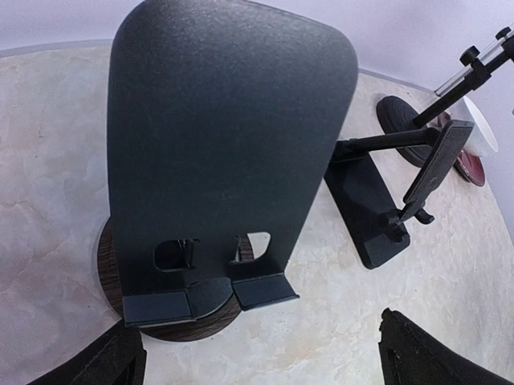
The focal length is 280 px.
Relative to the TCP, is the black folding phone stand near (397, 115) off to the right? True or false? True.
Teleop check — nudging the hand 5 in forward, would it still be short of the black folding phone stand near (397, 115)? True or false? True.
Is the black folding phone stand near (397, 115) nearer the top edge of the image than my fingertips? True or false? True.
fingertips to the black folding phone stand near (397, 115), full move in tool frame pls 7.1 in right, 1.3 in up, 10.8 in forward.
